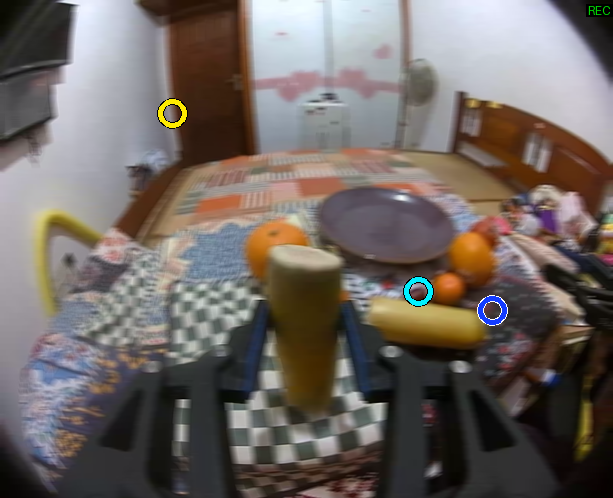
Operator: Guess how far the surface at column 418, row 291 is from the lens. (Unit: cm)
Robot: 20.6 cm
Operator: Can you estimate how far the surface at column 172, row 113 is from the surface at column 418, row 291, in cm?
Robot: 293.0 cm
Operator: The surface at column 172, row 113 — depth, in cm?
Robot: 205.3 cm
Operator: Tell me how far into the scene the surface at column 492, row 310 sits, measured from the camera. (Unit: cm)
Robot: 19.0 cm
